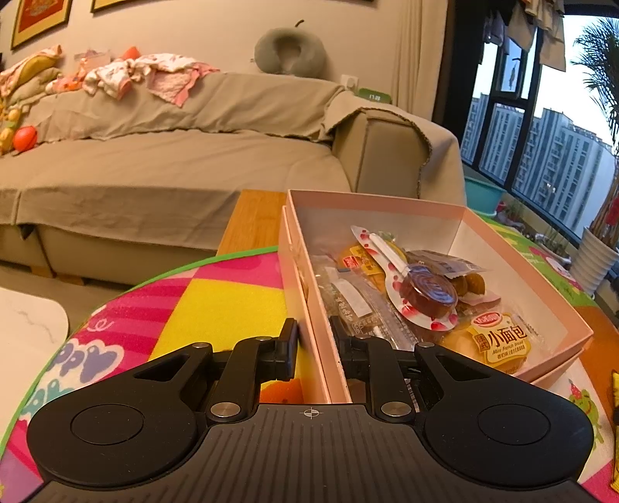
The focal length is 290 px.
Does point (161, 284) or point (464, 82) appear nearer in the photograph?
point (161, 284)

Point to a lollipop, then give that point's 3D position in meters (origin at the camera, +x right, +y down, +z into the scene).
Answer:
(428, 292), at (0.079, 0.026, 0.184)

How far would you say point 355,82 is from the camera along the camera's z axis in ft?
4.526

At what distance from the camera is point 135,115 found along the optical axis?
107.9cm

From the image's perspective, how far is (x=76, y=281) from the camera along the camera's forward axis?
81.0 cm

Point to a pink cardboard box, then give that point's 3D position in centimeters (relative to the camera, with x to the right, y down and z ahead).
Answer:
(516, 284), at (18.6, 2.7, 21.3)

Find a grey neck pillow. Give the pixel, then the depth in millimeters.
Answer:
(290,50), 1291 millimeters

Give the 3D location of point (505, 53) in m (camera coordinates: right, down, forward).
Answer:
(2.135, -2.216, 2.020)

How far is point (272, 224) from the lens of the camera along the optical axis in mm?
333

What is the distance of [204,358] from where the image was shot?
3.12 inches

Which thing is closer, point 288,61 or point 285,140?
point 285,140

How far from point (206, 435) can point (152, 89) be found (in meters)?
1.522

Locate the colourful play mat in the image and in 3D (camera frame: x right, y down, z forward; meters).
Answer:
[217, 306], at (-0.070, 0.038, 0.204)

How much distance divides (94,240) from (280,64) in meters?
1.243

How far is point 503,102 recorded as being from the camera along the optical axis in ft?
7.657

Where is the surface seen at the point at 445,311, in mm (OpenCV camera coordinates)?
(90, 39, 178)

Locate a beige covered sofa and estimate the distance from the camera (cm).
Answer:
[174, 155], 79.8 cm

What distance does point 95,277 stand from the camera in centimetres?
78.5

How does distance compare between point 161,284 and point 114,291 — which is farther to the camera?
point 114,291

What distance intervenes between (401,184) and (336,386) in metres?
0.668

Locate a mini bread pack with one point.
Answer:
(502, 342)

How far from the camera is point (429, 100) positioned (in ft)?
3.143

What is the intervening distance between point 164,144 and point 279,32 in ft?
3.029
